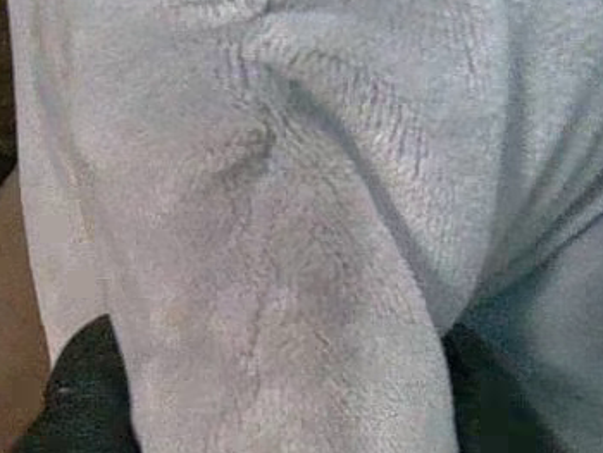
Input: What's the distance from my viewpoint to the spot at [99, 31]? No need to be exact.
Output: 7 cm
Input: I need to know if the spot at [338, 105] is closer than 11 cm to the camera. (Y/N)
Output: Y
Input: Which is further into the scene, the spot at [600, 107] or the spot at [336, 319]?
Output: the spot at [600, 107]
Input: i need the depth for the spot at [379, 307]
No need to be exact.
Output: 6 cm
Input: Distance from the spot at [111, 130] to the spot at [336, 319]? No need to be exact.
Output: 3 cm
